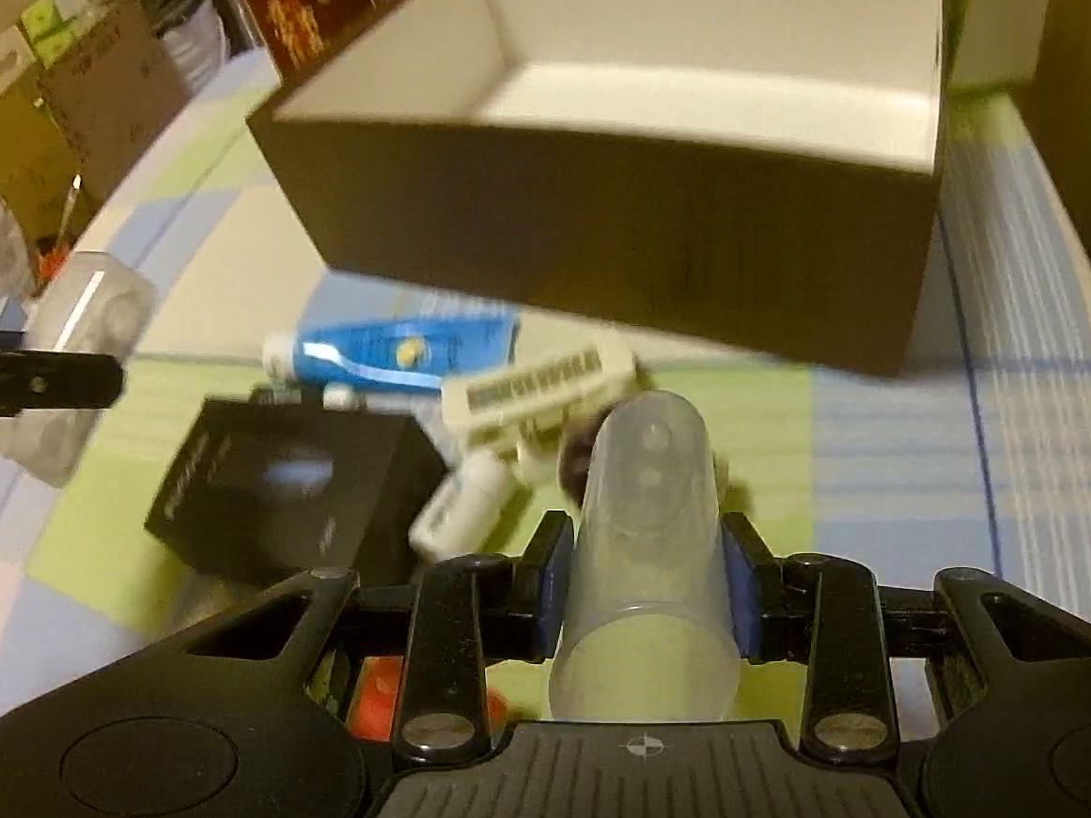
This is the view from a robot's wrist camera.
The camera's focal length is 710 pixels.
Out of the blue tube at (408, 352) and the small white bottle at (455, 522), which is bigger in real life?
the blue tube
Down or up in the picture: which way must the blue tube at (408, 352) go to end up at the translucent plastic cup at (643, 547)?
down
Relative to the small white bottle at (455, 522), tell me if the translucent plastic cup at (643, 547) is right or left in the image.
right
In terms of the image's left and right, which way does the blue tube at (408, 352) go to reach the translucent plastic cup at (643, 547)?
right
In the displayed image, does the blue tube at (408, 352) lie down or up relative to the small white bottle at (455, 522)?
up
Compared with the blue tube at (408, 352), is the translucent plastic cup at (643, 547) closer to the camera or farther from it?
closer
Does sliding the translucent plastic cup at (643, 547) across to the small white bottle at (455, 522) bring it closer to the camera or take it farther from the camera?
farther
